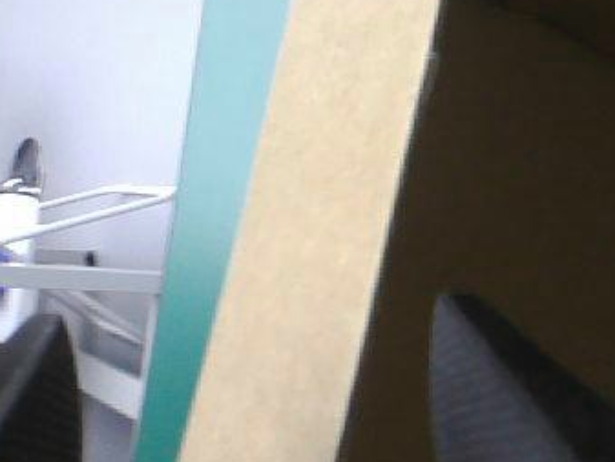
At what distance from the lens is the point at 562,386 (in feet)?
0.312

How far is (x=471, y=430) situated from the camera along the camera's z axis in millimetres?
105

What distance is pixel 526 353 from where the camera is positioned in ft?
0.335

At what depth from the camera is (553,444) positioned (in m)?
0.085

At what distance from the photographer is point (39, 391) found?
101 mm

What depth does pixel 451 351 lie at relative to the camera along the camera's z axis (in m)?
0.110

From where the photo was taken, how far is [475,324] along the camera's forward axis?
0.109m

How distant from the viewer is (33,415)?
9.9 cm
